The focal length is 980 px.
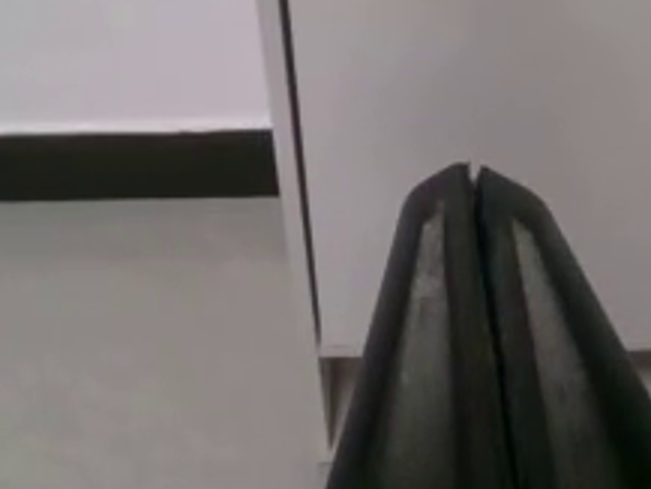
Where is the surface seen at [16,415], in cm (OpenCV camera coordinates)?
(-19.2, 10.7, 62.8)

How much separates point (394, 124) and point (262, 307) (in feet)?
0.998

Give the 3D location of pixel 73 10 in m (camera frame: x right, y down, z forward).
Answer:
(-0.156, -0.146, 0.625)

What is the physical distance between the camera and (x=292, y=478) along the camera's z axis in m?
0.593

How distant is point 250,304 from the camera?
0.666 meters

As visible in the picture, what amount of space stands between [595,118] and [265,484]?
0.318 meters

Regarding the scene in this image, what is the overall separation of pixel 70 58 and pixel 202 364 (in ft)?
0.710

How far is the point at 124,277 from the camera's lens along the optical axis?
2.247ft

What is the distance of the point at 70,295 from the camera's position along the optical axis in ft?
2.229

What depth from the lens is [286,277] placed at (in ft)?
2.226

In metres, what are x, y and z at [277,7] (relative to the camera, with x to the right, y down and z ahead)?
(-0.016, -0.081, 0.339)

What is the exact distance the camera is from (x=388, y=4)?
34.1 centimetres

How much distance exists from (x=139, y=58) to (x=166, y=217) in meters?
0.120

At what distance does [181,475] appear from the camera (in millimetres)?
598

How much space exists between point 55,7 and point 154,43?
6.3 centimetres

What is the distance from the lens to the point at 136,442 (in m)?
0.612

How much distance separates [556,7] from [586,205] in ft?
0.346

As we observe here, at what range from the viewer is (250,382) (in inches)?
24.89
